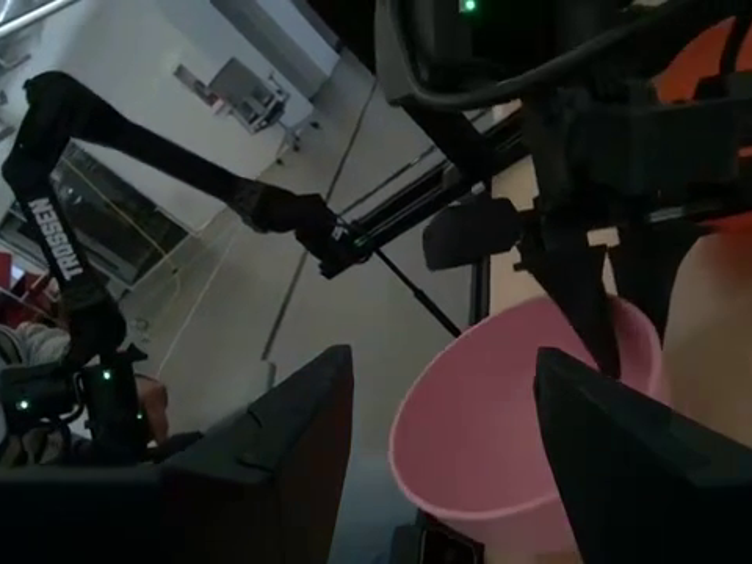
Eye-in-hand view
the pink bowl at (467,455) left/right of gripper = right
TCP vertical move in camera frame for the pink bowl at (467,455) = down
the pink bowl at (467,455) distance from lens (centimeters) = 28.4
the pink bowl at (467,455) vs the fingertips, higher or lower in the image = lower
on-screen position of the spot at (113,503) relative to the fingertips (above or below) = below
